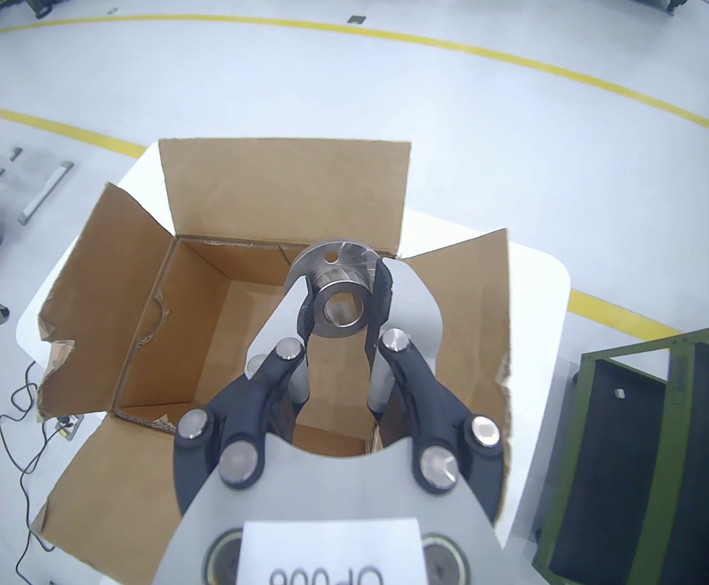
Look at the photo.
Q: depth from camera for the round metal flanged bushing seen at (338, 289)
A: Around 0.13 m.
Q: How much distance lies between point (512, 222) and point (78, 113), point to point?
A: Around 2.96 m.
Q: what depth is point (431, 324) at
A: Around 0.09 m.
Q: How far is it from point (431, 324) over to the round metal flanged bushing seen at (338, 289)?
A: Around 0.05 m.
